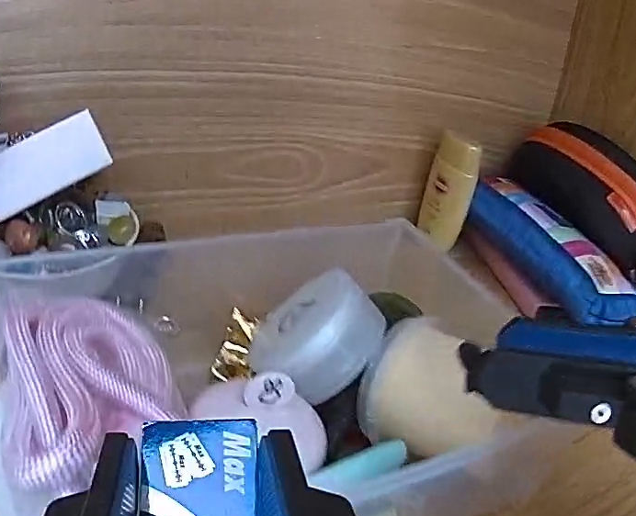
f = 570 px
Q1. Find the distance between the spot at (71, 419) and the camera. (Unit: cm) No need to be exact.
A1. 17 cm.

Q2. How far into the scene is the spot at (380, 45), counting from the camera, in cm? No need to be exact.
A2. 41 cm.

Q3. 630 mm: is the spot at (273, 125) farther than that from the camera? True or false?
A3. False.

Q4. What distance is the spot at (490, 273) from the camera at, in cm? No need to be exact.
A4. 48 cm.

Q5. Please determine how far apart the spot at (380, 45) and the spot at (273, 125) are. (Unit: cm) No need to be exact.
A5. 11 cm.

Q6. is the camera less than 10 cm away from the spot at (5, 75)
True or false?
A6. False.

